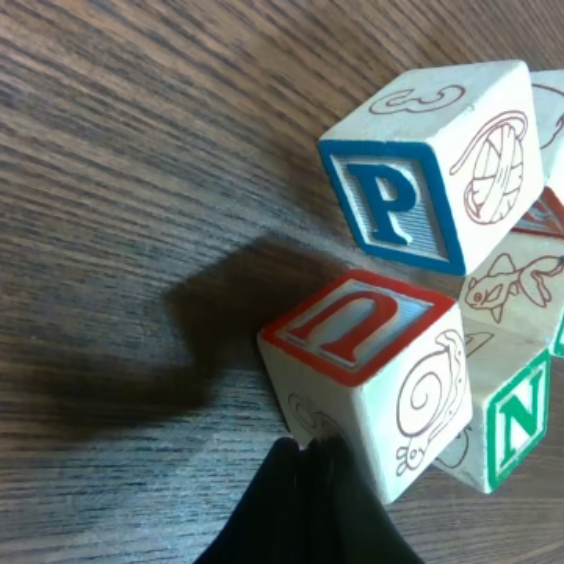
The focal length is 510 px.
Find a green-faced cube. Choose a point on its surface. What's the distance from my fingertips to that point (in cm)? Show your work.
Where the fingertips would meet: pixel (307, 463), depth ≈ 9.5 cm
Green-faced cube: pixel (539, 289), depth ≈ 13.3 cm
Ahead = object depth − fingertip depth = 13.3 − 9.5 = 3.8 cm
Right of the fingertips ≈ 6.0 cm
Down from the fingertips ≈ -3.2 cm
Distance = √(ahead² + right² + down²) = √(3.8² + 6.0² + (-3.2)²) = 7.8 cm
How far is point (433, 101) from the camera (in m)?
0.093
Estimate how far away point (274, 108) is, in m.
0.095
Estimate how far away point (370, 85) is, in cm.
10.9
